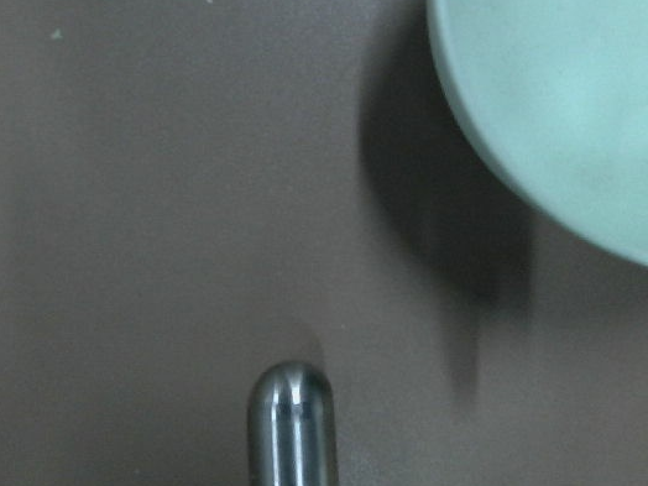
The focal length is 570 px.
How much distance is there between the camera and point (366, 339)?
18.4 centimetres

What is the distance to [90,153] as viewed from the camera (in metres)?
0.17

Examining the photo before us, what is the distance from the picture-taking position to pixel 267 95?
174 mm

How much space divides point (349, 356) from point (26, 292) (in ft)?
0.33

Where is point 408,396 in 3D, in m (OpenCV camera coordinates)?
(0.027, 0.049, 0.186)

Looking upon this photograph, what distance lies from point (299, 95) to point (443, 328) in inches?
3.41

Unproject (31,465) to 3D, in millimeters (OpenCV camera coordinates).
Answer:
(-91, 69, 179)

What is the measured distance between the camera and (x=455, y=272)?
0.18 metres

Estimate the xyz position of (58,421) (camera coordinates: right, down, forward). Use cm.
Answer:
(-8.3, 5.5, 17.8)

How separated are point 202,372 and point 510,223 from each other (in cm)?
10.9

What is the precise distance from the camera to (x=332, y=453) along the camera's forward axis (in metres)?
0.17

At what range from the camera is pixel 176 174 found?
17.4cm

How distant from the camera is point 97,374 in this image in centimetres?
17.8

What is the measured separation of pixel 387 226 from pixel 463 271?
2.8cm

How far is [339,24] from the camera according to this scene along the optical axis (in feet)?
0.57

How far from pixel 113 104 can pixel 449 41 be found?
0.10m

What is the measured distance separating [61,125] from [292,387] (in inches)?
4.11

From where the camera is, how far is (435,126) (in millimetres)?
179
